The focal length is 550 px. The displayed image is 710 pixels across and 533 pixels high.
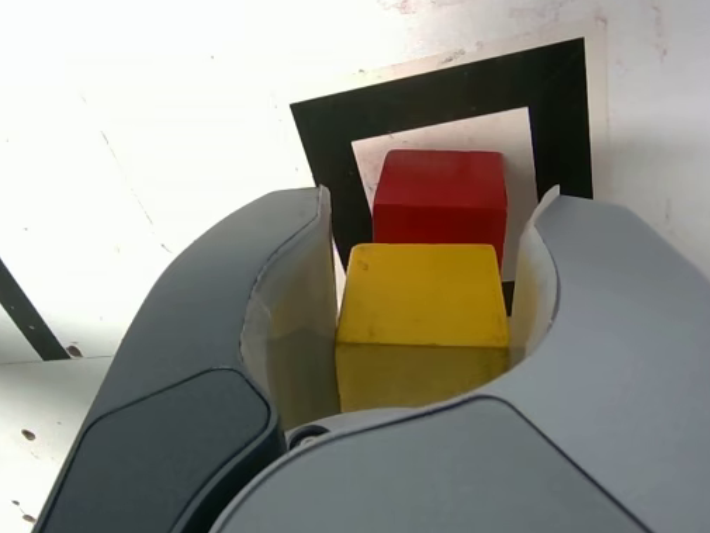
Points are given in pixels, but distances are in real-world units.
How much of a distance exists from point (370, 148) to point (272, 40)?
5.0 centimetres

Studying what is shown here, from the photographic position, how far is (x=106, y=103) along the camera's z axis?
20.3 centimetres

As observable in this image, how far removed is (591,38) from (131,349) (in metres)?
0.158

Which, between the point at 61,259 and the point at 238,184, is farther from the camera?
the point at 61,259

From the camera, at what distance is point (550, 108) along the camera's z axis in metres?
0.180

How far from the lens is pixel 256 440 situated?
66 mm

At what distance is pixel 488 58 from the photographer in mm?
174

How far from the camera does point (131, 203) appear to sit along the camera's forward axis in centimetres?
22.8

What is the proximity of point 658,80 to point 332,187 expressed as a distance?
113 millimetres

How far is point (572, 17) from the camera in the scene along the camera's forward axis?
163mm

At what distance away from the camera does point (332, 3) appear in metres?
0.171

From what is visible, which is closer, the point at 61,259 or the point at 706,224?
the point at 706,224

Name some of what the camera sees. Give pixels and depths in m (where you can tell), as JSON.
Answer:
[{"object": "yellow cube", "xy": [425, 296]}, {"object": "red cube", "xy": [442, 196], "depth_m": 0.167}]

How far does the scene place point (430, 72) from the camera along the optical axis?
179 mm

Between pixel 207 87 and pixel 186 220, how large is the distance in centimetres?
6.0

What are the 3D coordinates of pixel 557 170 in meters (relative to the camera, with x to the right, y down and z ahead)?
(0.070, -0.033, 0.192)

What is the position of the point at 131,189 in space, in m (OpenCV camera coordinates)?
(-0.094, -0.032, 0.224)

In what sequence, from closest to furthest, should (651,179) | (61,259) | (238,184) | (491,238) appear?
1. (491,238)
2. (651,179)
3. (238,184)
4. (61,259)
